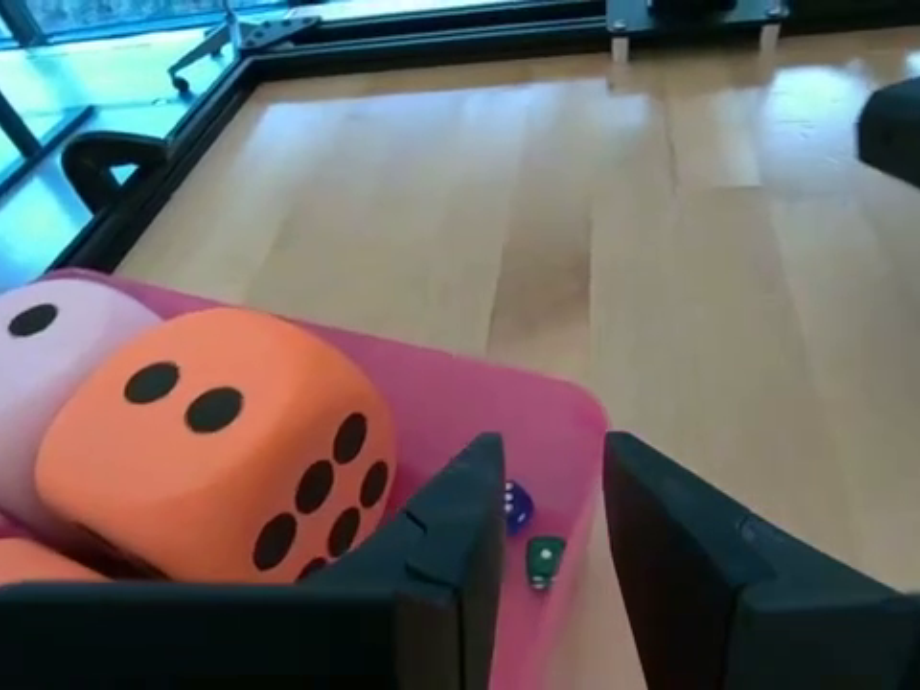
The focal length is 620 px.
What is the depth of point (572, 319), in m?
0.295
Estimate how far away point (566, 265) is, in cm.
32.0
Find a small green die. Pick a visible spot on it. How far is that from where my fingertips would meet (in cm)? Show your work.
Where the fingertips would meet: pixel (545, 459), depth: about 11.0 cm
Small green die: pixel (545, 547), depth: about 21.1 cm
Forward = object depth - fingertip depth = 21.1 - 11.0 = 10.1 cm
Right of the fingertips: about 0.9 cm
Down from the fingertips: about 4.8 cm
Straight-line distance = sqrt(forward^2 + right^2 + down^2) = sqrt(10.1^2 + 0.9^2 + 4.8^2) = 11.2 cm
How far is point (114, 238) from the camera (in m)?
0.375
